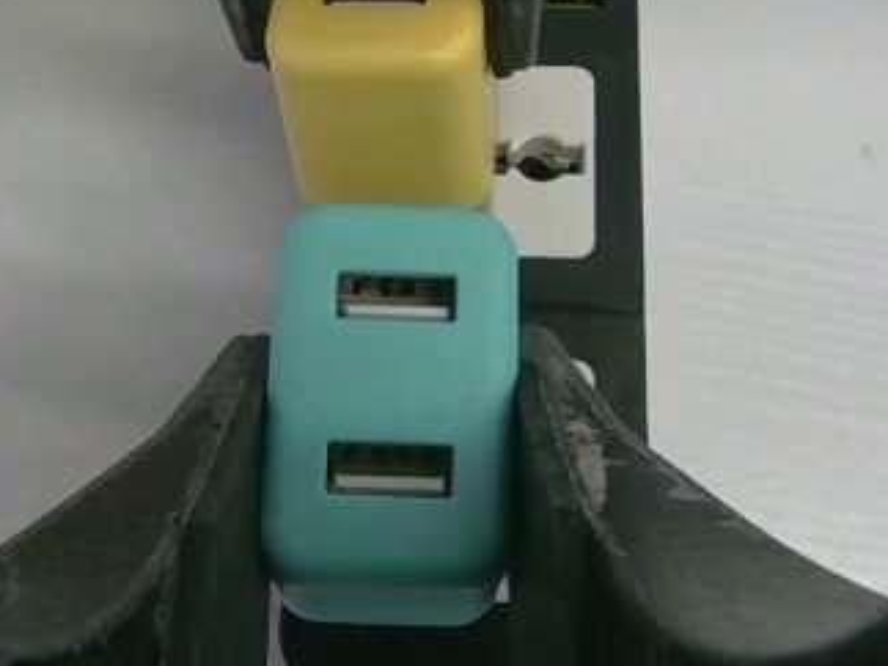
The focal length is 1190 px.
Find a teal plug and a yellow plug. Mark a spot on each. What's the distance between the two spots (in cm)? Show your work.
Teal plug: at (397, 328), depth ≈ 12.1 cm
Yellow plug: at (372, 31), depth ≈ 13.7 cm
Offset in the image plane ≈ 3.3 cm
Depth offset = 13.7 - 12.1 = 1.6 cm
Straight-line distance = sqrt(offset in the image plane^2 + depth offset^2) = sqrt(3.3^2 + 1.6^2) = 3.7 cm
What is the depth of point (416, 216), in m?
0.13
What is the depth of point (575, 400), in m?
0.12
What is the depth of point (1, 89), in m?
0.24
